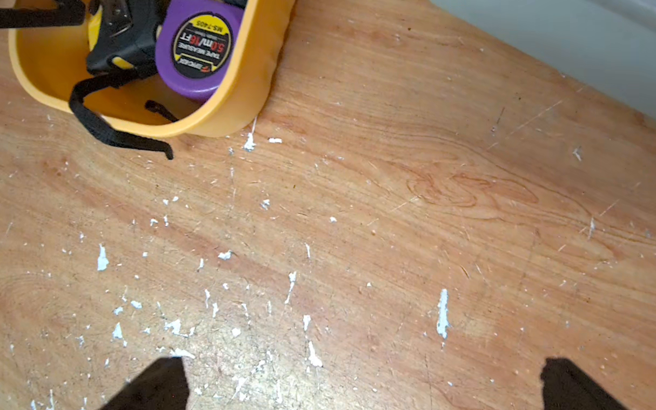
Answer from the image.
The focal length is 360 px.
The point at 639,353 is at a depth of 20 centimeters.
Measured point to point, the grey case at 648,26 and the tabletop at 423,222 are 15 centimeters apart.
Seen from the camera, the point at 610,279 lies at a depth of 20 centimeters.
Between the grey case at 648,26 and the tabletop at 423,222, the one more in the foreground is the grey case.
